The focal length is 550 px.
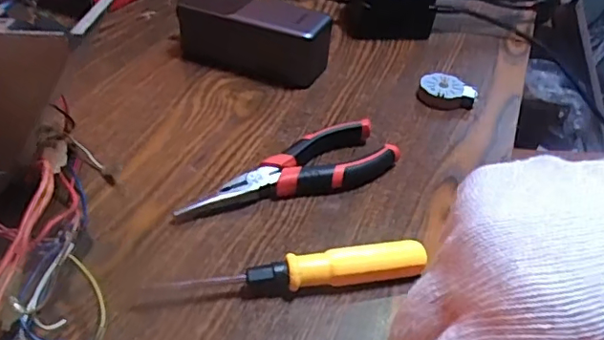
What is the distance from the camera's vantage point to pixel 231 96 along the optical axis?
1.509 ft

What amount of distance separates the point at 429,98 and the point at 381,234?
162 mm

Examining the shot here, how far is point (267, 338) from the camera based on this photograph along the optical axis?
11.32 inches

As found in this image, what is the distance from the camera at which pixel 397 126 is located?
1.444 feet

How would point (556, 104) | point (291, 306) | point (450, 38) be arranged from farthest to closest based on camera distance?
1. point (556, 104)
2. point (450, 38)
3. point (291, 306)

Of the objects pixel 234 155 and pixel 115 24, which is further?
pixel 115 24

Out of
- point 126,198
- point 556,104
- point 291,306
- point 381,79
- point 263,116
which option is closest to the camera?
point 291,306

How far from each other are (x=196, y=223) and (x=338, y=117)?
0.155 m

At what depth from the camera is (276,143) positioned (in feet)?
1.350

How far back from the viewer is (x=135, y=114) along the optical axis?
0.429 metres

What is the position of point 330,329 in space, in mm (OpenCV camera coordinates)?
(15, 85, 294)

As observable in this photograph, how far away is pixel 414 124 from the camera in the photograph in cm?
44.0

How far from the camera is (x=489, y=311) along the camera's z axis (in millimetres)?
167

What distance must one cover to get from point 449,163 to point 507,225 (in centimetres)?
23.9

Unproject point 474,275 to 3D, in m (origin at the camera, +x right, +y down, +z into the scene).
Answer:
(0.056, 0.034, 0.178)

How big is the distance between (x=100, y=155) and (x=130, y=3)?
0.232 m

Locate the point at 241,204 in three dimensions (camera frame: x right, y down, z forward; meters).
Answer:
(-0.039, 0.022, 0.356)

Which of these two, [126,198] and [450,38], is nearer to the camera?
[126,198]

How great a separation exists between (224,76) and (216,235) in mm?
184

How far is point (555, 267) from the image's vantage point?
163mm

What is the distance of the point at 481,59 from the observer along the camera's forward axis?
55.6 centimetres

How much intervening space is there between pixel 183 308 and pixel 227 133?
15.9 centimetres

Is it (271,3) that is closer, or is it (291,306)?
(291,306)
